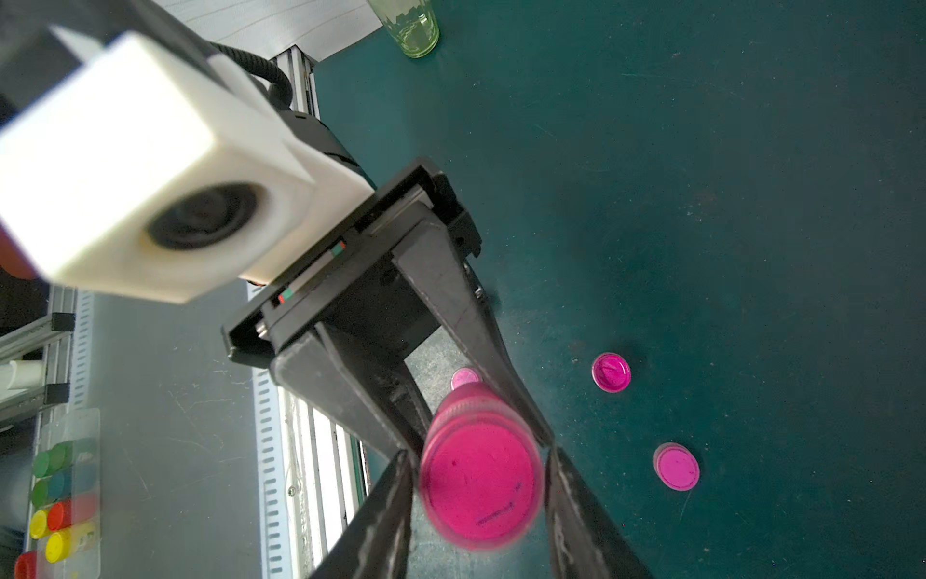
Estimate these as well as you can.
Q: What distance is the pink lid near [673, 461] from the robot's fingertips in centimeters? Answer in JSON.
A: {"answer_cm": 27.6}
